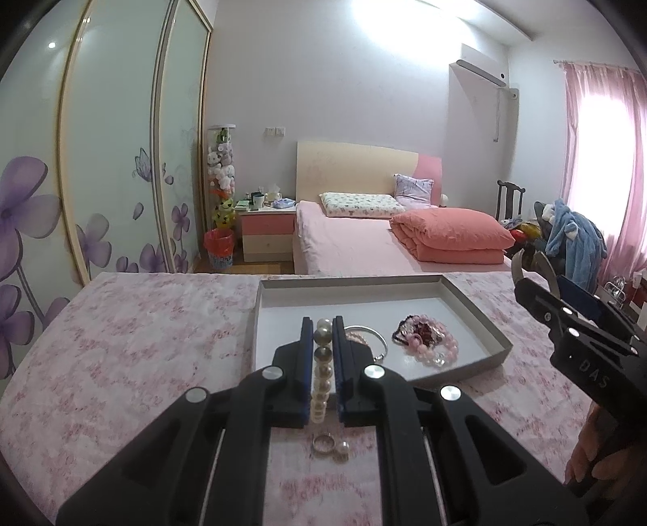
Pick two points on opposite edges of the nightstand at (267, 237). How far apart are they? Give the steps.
Real size ≈ 46.2 cm
Edge pixels: (266, 206), (268, 261)
Size in pixels = √((268 − 266)² + (261 − 206)²) = 55 px
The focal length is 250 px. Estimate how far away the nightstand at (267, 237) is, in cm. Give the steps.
Depth = focal length × real size / size in pixels = 250 × 46.2 / 55 = 210.0 cm
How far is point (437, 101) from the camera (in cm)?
197.6
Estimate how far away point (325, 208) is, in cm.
195.6
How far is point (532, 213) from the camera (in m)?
2.040
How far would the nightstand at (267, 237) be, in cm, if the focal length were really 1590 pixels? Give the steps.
Depth = focal length × real size / size in pixels = 1590 × 46.2 / 55 = 1335.6 cm
